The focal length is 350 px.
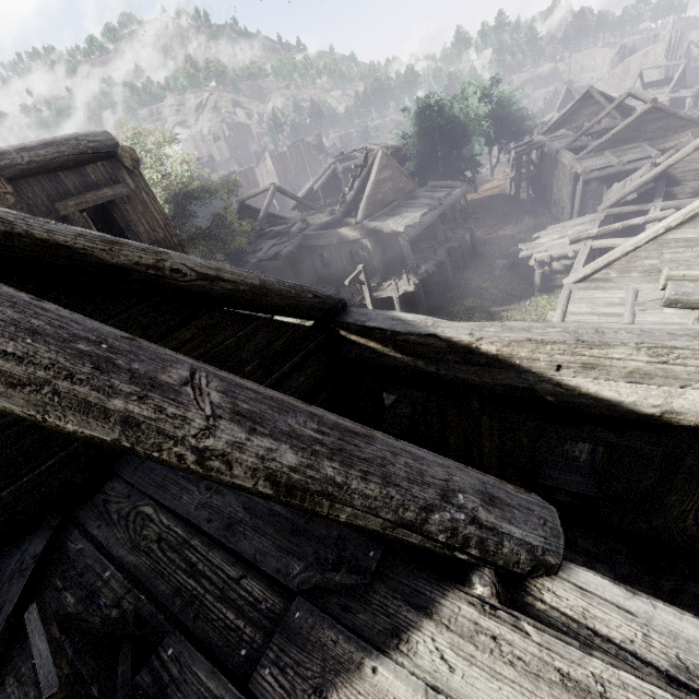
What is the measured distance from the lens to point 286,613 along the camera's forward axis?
1.68 metres

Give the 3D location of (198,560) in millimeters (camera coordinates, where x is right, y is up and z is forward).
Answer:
(-891, -1245, 2059)

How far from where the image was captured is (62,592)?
2121 mm

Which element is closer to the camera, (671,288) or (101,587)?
(101,587)

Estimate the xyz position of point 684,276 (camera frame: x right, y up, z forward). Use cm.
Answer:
(431, 94, 450)

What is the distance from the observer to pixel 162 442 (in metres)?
1.28

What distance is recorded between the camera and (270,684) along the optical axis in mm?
1466

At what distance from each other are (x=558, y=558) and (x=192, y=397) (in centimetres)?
183

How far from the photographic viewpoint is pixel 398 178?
22344mm

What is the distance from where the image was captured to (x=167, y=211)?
17812 mm

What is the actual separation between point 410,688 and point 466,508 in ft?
2.32

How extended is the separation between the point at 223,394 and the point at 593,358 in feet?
10.8

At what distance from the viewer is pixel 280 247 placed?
70.7ft

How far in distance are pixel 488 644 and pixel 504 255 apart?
29372mm

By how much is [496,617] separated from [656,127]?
1421 inches

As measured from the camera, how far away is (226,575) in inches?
76.6

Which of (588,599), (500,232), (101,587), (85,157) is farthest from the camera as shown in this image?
(500,232)

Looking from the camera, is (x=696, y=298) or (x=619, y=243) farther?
(x=619, y=243)

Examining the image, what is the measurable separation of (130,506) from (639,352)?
4.21 meters

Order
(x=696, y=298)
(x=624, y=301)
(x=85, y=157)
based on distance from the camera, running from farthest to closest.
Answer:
1. (x=624, y=301)
2. (x=85, y=157)
3. (x=696, y=298)

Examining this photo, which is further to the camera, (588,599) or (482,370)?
(482,370)

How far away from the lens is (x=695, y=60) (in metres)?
70.8

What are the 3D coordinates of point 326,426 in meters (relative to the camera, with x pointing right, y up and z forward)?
(-0.10, -0.33, 1.50)
